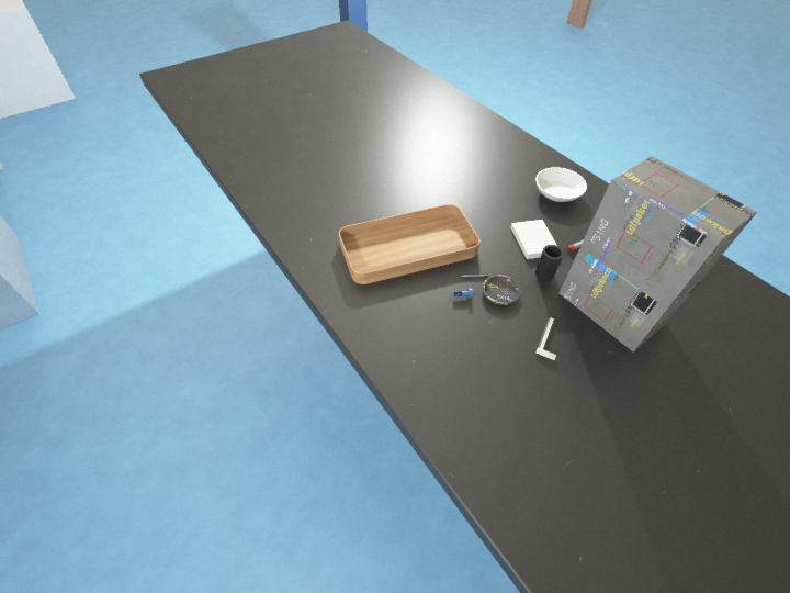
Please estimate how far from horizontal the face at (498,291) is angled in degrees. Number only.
0
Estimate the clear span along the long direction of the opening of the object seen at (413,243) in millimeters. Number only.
207
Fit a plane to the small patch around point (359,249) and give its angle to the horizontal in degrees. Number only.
0
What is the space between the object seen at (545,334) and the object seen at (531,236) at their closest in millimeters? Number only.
120
